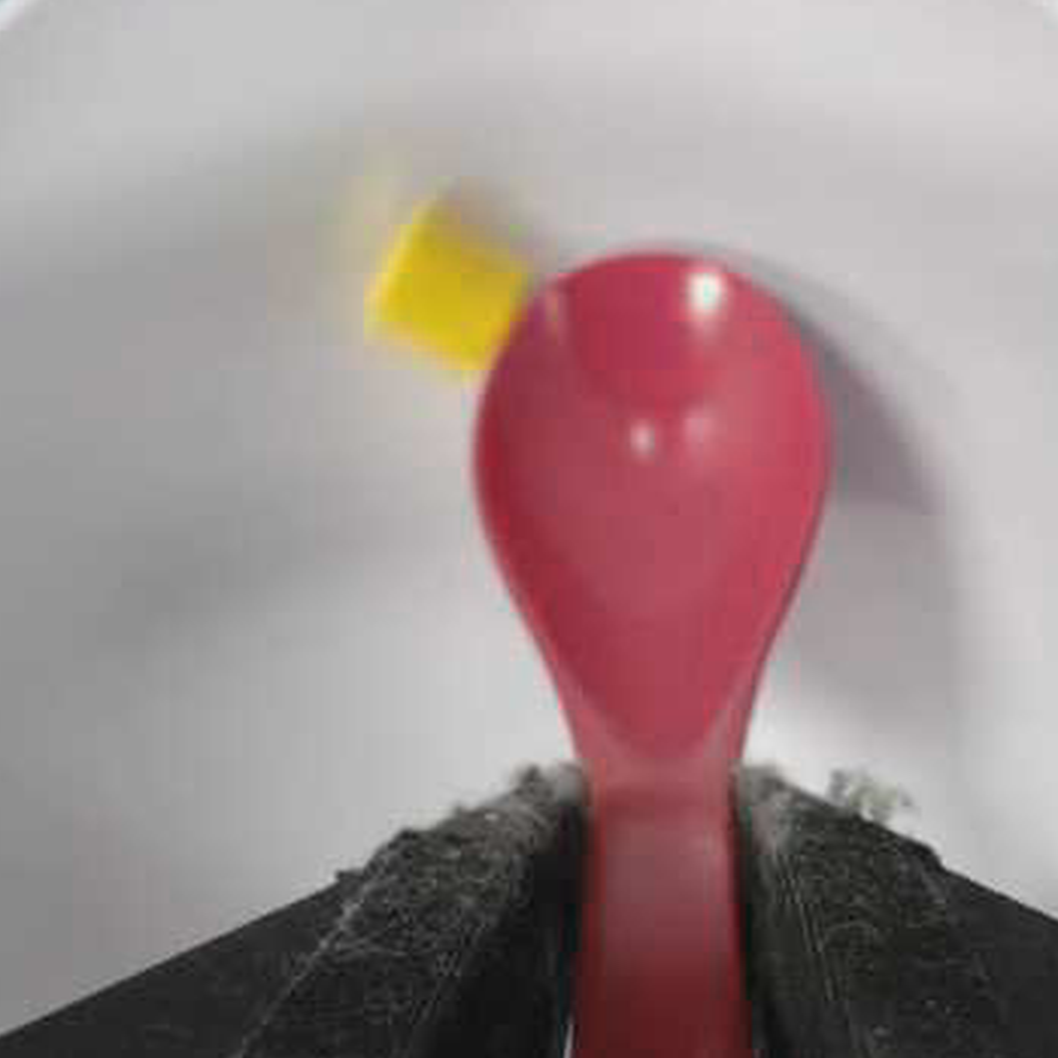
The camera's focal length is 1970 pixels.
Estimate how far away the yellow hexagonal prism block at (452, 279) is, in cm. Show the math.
Actual size: about 1.7 cm
Edge pixels: (415, 350), (480, 226)
Size in pixels = sqrt((480 - 415)^2 + (350 - 226)^2) = 140 px
Depth = focal length * actual size / size in pixels = 1970 * 1.7 / 140 = 23.9 cm
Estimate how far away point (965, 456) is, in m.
0.23
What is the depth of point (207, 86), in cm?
21.4
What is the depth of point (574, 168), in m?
0.23
